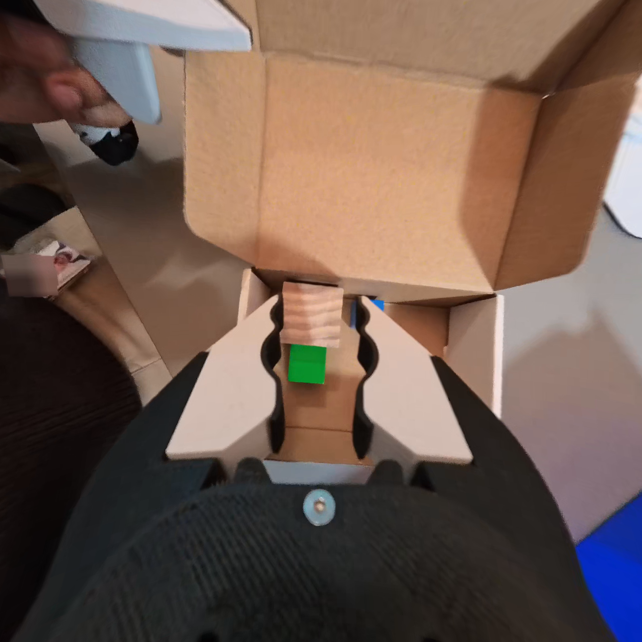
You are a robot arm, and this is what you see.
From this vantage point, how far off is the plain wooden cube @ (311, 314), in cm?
16.4 cm.
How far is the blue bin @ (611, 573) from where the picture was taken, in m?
About 0.179 m from the camera.
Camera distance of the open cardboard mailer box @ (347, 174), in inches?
I'd estimate 5.7 in.
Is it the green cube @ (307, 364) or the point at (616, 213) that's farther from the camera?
The point at (616, 213) is more distant.
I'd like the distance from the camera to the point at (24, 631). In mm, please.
Estimated at 40 mm.
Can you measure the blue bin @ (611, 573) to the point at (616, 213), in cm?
27.0 cm
